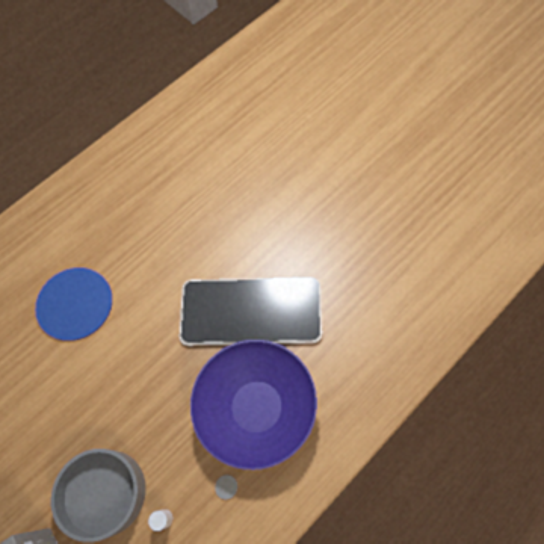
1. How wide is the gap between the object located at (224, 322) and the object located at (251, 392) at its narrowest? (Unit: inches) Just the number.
0.9
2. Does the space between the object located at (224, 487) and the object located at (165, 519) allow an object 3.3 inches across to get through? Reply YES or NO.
NO
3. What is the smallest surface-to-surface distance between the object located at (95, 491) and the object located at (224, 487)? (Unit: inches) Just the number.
2.8
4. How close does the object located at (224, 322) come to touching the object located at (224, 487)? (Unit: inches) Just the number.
5.3
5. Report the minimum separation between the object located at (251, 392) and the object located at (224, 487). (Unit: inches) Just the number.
1.2
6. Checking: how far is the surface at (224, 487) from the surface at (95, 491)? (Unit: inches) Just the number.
5.0
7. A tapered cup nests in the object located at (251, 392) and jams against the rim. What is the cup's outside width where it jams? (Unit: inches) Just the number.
4.8
